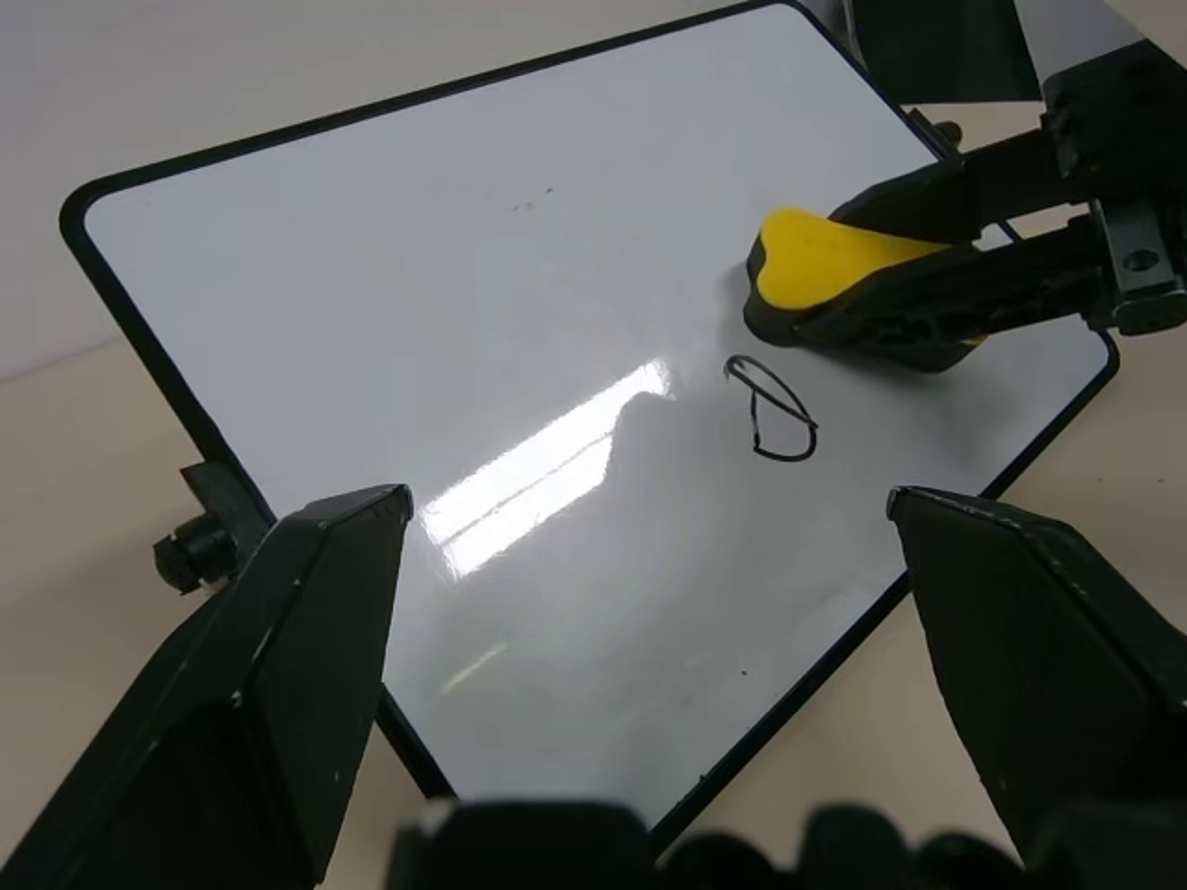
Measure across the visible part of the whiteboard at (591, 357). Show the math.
True size ≈ 19.5 cm
Edges: (371, 113), (840, 633)
Apparent size = √((840 - 371)² + (633 - 113)²) = 700 px
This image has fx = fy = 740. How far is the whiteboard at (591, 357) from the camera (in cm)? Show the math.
Distance from the camera = focal length × true size / apparent size = 740 × 19.5 / 700 = 20.6 cm
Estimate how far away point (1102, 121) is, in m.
0.16
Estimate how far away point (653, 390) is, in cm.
20.3
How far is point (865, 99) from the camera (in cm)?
29.3
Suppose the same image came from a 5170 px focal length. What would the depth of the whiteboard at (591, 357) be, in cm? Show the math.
Distance from the camera = focal length × true size / apparent size = 5170 × 19.5 / 700 = 144.0 cm
